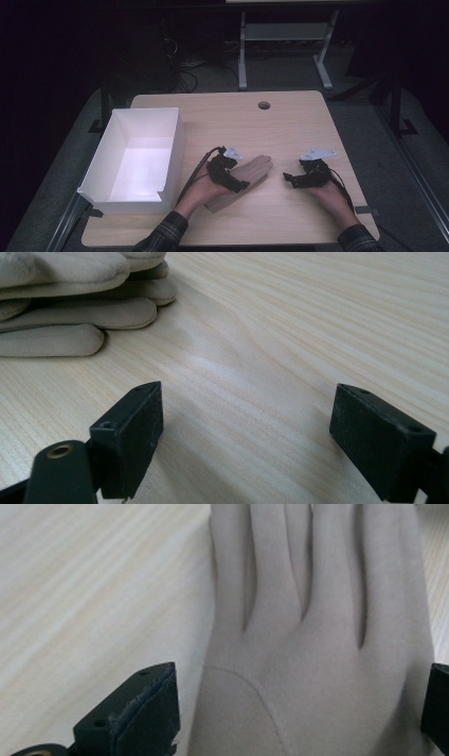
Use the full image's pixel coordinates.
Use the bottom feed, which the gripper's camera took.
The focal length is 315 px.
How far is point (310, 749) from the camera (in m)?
0.101
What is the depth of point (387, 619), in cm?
12.3
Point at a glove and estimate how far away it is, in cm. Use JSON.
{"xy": [308, 595], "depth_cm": 14.2}
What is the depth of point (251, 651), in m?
0.124
